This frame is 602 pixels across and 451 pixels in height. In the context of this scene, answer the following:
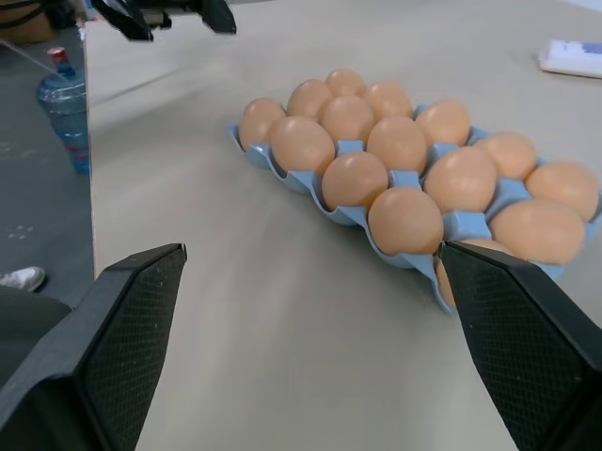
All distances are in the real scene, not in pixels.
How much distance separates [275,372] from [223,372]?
0.027 meters

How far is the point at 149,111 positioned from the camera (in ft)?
1.295

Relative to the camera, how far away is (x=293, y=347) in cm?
20.2

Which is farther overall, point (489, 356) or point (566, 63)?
point (566, 63)

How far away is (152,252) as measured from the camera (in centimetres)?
9.2

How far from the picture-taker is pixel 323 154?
0.267m

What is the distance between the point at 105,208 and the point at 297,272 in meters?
0.161

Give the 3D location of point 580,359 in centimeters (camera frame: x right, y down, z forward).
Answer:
(4.3, 2.1, 5.6)

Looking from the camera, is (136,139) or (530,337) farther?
(136,139)

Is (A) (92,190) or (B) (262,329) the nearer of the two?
(B) (262,329)

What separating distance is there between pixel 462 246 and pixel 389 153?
0.183m

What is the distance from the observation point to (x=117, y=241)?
0.262 m

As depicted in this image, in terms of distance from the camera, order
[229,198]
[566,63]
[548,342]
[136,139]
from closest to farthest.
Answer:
[548,342]
[229,198]
[136,139]
[566,63]

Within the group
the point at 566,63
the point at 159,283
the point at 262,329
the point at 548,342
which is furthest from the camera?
the point at 566,63

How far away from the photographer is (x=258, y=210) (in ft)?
0.923

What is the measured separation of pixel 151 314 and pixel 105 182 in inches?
10.50

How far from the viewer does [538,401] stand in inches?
2.52

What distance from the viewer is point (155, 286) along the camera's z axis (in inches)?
3.24

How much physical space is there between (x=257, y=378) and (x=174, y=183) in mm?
181

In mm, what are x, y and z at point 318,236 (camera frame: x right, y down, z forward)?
(15, 8, 260)

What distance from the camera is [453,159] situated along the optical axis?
0.251 m

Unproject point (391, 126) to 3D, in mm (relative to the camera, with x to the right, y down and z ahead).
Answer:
(70, -72, 272)

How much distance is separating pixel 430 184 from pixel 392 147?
0.130 ft
